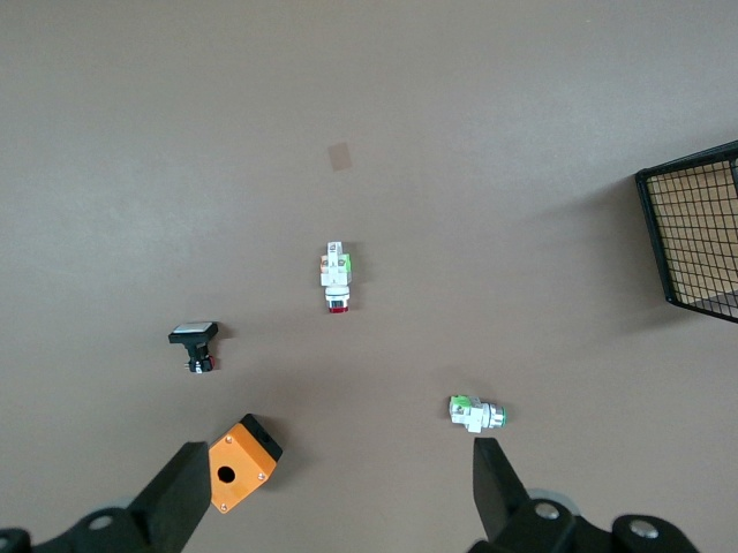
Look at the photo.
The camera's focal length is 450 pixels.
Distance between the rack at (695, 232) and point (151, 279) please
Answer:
approx. 62.0 cm
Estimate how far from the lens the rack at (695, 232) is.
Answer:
approx. 44.0 cm
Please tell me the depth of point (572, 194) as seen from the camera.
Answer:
approx. 51.2 cm
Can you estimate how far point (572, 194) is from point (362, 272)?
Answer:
approx. 26.0 cm
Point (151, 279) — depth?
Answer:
approx. 57.0 cm
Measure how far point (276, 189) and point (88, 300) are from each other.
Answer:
approx. 29.2 cm
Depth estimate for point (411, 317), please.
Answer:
approx. 54.7 cm
